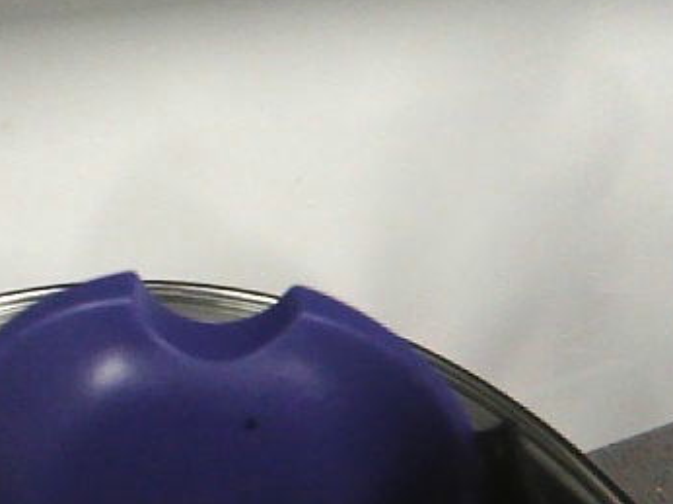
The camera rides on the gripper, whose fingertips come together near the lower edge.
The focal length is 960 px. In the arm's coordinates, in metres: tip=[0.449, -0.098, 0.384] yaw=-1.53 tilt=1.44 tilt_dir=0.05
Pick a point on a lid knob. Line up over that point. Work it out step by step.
Lid knob: pixel (212, 501)
Going straight down, the gripper lands at: (227, 491)
Offset right in the picture ≈ -0.001 m
Offset up in the picture ≈ -0.004 m
Picture right, in the arm's axes = (cos(yaw), sin(yaw)) = (cos(-1.53), sin(-1.53)) = (0.041, -0.999)
Picture up, in the arm's axes = (-sin(yaw), cos(yaw)) = (0.999, 0.041)
Move = offset right · picture right + offset up · picture up = -0.001 · (0.041, -0.999) + (-0.004) · (0.999, 0.041) = (-0.004, 0.001) m
New position = tip + move = (0.449, -0.098) + (-0.004, 0.001) = (0.445, -0.097) m
Distance to move = √((-0.004)² + 0.001²) = 0.004 m
Already lined up (within 0.02 m)? 0.004 < 0.02, so yes
